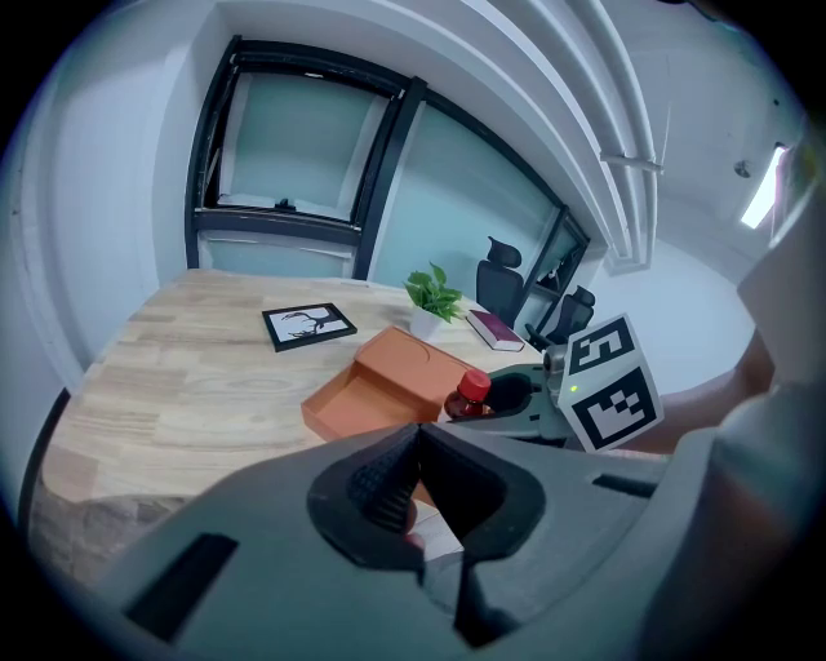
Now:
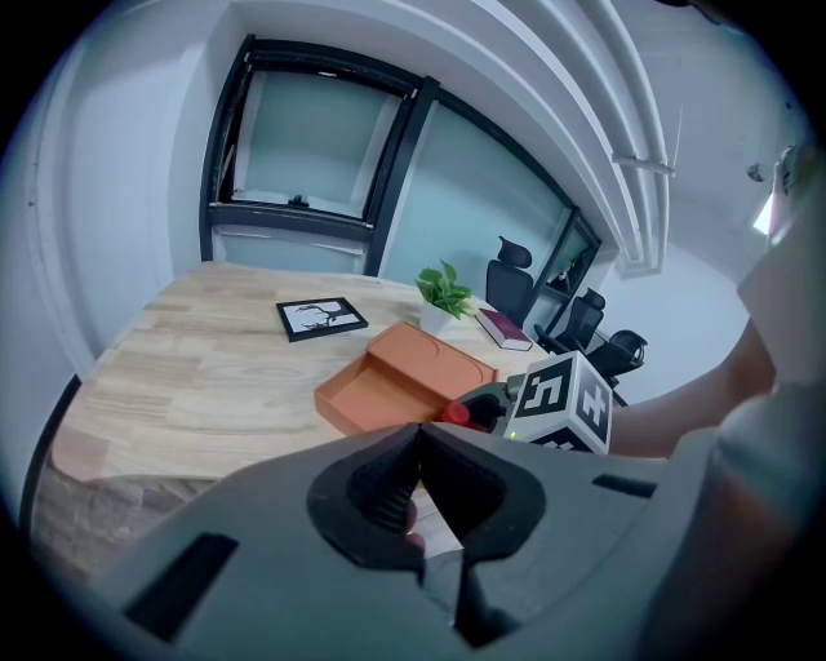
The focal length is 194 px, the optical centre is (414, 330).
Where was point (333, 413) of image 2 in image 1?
[321, 427]
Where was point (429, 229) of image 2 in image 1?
[417, 230]
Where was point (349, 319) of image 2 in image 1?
[337, 326]
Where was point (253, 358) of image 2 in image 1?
[239, 370]
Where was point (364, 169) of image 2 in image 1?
[351, 171]
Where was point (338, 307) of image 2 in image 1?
[326, 314]
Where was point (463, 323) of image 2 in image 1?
[454, 326]
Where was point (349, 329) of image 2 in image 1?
[337, 336]
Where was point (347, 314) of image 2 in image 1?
[335, 320]
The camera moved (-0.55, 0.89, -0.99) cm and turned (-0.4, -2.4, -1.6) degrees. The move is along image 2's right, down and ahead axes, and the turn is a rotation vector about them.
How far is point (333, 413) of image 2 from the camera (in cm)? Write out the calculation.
Same point in image 1: (321, 427)
Lens distortion: too large to triangulate
Depth by eye ≈ 25.0 cm
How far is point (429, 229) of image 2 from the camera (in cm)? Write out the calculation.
Same point in image 1: (417, 230)
Lens distortion: small
Corrected for the turn = (417, 230) rotated by (0.4, 2.4, 1.6) degrees = (428, 228)
Disparity in x = 428 - 429 = -1 px, too small to triangulate
Depth by eye ≈ 116.5 cm
